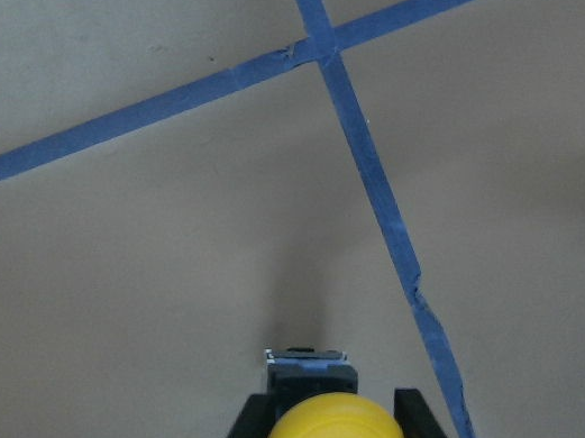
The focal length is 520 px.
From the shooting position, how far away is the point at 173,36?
0.223 m

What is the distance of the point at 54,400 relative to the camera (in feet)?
0.746

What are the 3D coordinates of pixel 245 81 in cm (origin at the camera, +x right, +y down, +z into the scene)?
(-2.0, -5.8, 22.3)

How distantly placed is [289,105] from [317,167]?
0.029 m

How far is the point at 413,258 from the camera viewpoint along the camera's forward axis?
0.226 m

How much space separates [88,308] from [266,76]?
126 millimetres

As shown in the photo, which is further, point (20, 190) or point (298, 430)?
point (20, 190)

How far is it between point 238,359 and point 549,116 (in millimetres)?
170

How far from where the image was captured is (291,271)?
0.226 meters

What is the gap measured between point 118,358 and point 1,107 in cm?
11.9

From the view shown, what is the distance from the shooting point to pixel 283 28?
8.76 inches

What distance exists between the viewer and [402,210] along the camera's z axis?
0.225m

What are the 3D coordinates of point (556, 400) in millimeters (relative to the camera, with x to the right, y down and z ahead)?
(116, 80, 226)

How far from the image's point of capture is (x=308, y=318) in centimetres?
22.6

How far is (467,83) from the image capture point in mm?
223

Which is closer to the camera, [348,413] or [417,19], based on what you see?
[348,413]

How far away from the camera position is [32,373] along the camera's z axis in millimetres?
227

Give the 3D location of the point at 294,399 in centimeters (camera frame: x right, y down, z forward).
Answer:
(0.1, 5.6, 16.1)

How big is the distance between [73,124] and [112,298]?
0.251ft

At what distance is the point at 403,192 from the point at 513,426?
0.373 feet

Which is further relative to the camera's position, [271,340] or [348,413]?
[271,340]
